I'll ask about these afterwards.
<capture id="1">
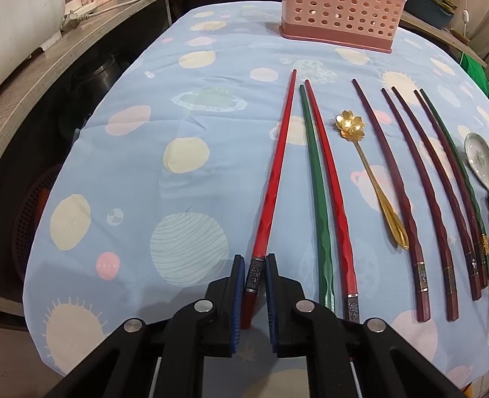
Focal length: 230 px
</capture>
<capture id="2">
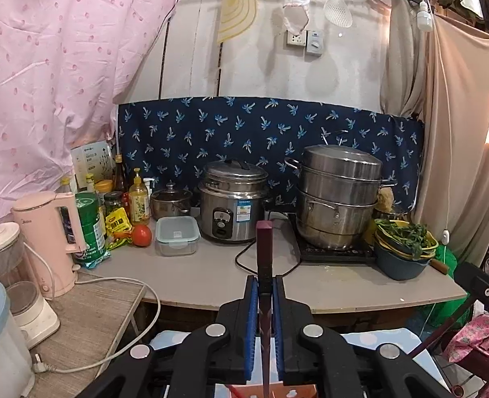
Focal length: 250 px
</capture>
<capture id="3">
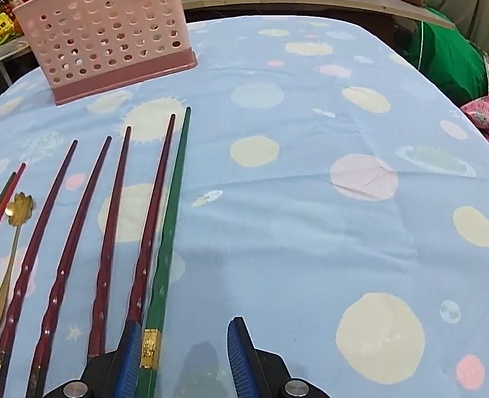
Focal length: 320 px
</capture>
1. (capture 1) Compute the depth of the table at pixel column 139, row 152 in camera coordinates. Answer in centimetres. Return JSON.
{"estimate_cm": 17.1}
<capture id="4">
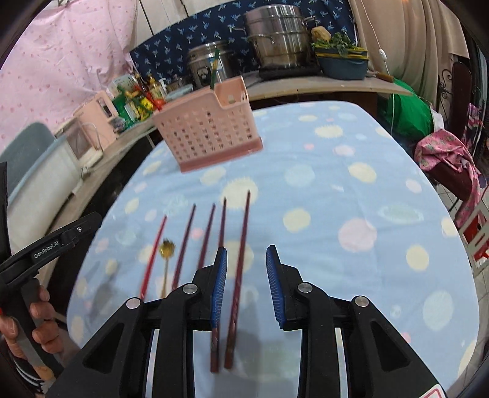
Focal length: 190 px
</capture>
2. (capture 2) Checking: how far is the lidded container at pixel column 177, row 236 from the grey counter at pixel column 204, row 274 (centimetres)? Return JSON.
{"estimate_cm": 15.8}
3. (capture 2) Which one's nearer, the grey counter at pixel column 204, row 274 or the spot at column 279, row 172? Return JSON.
{"estimate": "grey counter at pixel column 204, row 274"}
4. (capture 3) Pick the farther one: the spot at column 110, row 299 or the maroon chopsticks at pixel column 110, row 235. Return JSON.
{"estimate": "maroon chopsticks at pixel column 110, row 235"}
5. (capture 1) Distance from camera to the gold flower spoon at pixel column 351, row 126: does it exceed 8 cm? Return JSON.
{"estimate": true}
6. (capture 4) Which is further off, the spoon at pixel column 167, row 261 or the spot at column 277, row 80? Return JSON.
{"estimate": "spot at column 277, row 80"}
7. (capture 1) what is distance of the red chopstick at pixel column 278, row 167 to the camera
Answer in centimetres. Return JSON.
{"estimate_cm": 15.7}
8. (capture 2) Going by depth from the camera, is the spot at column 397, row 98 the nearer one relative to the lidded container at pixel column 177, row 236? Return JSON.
{"estimate": false}
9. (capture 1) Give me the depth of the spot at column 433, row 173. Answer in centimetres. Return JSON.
{"estimate_cm": 15.4}
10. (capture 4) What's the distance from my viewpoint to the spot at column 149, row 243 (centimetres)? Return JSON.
{"estimate_cm": 27.9}
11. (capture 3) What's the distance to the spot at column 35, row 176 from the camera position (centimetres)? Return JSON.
{"estimate_cm": 23.8}
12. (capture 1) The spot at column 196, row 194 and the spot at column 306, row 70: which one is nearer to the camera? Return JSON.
{"estimate": "spot at column 196, row 194"}
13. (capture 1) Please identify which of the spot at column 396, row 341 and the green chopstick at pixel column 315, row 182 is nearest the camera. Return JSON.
{"estimate": "spot at column 396, row 341"}
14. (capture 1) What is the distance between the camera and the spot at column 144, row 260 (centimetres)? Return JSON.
{"estimate_cm": 13.0}
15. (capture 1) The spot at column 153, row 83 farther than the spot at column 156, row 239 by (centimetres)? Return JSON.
{"estimate_cm": 8.5}
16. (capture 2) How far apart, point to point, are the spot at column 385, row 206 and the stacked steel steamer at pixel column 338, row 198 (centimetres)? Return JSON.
{"estimate_cm": 27.8}
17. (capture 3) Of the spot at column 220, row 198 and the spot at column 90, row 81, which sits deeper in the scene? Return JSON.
{"estimate": "spot at column 90, row 81"}
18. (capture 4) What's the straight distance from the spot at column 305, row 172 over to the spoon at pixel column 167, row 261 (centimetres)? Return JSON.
{"estimate_cm": 24.7}
